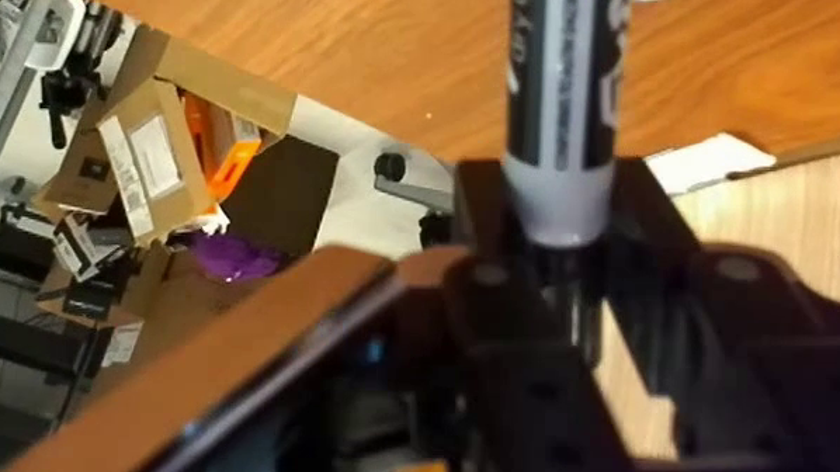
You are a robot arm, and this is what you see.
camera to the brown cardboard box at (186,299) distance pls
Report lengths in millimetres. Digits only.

2708

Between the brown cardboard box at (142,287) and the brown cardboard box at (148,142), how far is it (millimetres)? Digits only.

1293

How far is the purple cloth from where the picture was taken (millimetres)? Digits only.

2327

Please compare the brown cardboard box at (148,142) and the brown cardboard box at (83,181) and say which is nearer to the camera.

brown cardboard box at (148,142)

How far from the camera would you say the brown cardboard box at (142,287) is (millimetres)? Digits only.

2791

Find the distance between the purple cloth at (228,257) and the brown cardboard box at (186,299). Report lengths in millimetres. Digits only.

448

